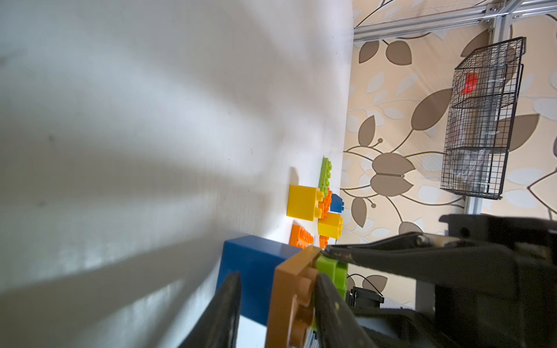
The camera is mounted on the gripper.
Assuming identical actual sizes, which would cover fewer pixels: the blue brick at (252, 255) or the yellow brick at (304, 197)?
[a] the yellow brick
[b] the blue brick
[a]
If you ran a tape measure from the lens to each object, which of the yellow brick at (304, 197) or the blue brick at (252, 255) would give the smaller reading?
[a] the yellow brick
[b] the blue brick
[b]
